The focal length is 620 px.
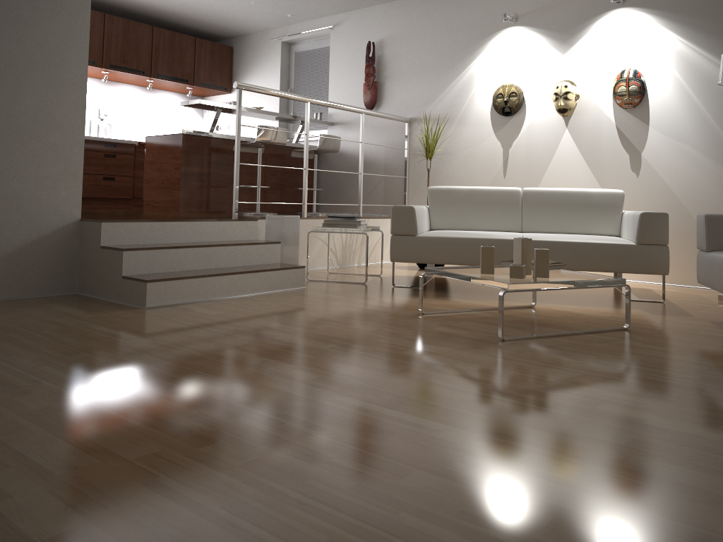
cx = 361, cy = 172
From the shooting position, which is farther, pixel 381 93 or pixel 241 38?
pixel 241 38

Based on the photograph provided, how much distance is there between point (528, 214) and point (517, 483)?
11.4 feet

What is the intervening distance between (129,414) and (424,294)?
102 inches

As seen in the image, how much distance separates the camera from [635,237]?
3.91 metres

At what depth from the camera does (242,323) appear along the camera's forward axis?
2.95m

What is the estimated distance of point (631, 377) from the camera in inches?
85.7

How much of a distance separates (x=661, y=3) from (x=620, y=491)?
15.3 feet

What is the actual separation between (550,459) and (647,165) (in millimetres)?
4109

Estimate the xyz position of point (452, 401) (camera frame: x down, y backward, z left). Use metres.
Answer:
(0.69, -1.86, -0.27)

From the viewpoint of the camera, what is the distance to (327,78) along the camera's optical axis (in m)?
7.52

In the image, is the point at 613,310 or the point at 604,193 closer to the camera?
the point at 613,310

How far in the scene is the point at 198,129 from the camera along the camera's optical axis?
877 cm

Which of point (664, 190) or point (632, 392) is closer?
point (632, 392)

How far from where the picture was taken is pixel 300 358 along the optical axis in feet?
7.60

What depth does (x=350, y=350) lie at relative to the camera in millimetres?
2469

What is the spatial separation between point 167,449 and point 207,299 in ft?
7.13

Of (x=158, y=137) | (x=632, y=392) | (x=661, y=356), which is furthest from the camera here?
(x=158, y=137)

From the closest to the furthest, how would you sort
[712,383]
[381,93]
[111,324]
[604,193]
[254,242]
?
[712,383]
[111,324]
[254,242]
[604,193]
[381,93]

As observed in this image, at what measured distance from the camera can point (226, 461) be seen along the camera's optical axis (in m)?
1.39

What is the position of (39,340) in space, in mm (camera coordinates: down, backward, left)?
(683, -2507, 1307)

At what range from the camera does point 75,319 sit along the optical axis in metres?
2.95

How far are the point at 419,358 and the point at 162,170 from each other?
4314 mm

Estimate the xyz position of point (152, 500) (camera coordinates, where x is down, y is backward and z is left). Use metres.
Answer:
(0.64, -1.21, 0.41)
